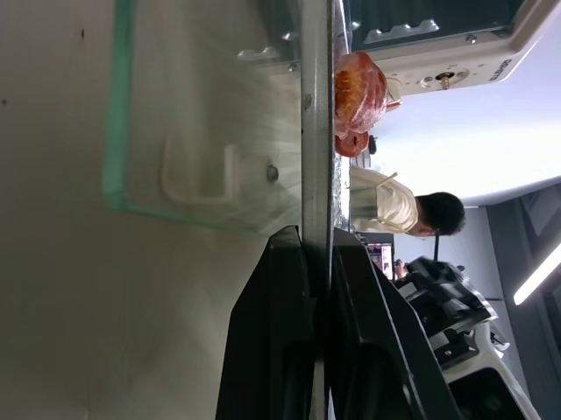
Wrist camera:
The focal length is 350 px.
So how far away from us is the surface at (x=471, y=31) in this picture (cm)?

Its depth is about 26.8 cm.

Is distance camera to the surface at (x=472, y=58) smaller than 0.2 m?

No

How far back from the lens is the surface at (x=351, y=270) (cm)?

It's roughly 7.0 cm from the lens.

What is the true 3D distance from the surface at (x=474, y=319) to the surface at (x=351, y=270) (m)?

Approximately 0.175 m.

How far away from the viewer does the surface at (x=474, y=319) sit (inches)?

The camera is 8.0 in from the surface at (x=474, y=319).

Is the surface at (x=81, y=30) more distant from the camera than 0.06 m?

Yes

